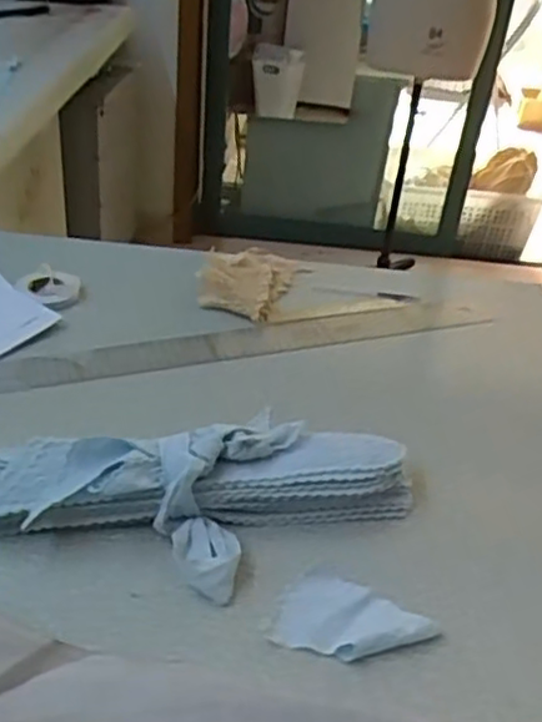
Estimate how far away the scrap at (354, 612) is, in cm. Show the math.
Edges: (282, 597), (438, 636)
Actual size ~ 11.0 cm
Size in pixels = sqrt((438 - 282)**2 + (636 - 597)**2) = 161 px
Focal length ~ 790 px
Depth = focal length * actual size / size in pixels = 790 * 11.0 / 161 = 54.0 cm
